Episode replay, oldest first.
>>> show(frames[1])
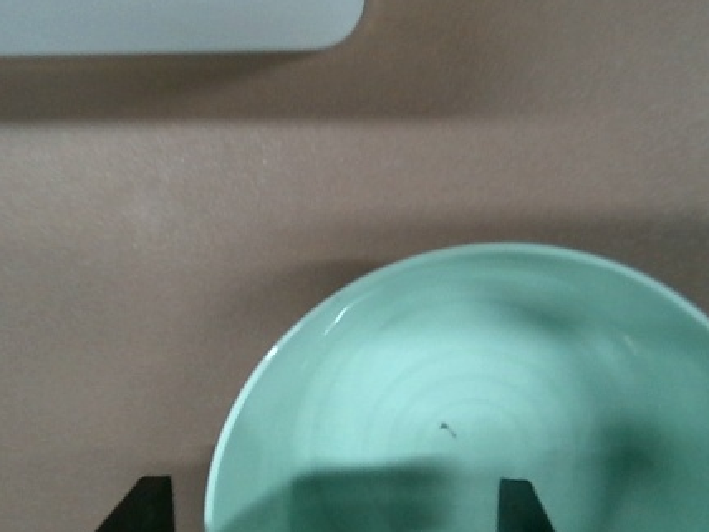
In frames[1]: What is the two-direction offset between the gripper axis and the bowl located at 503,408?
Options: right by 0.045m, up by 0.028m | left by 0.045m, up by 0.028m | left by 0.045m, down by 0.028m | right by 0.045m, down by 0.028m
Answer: right by 0.045m, up by 0.028m
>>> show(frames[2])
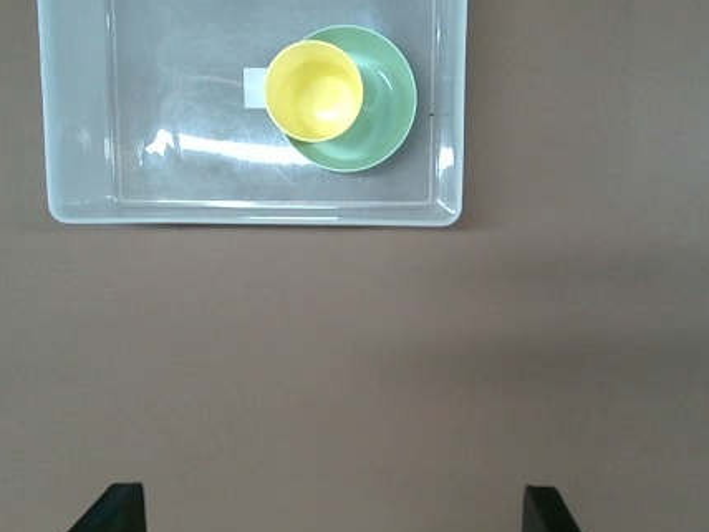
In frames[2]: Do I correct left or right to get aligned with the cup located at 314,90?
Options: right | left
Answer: left
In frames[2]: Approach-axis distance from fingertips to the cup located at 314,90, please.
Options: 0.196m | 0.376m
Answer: 0.376m
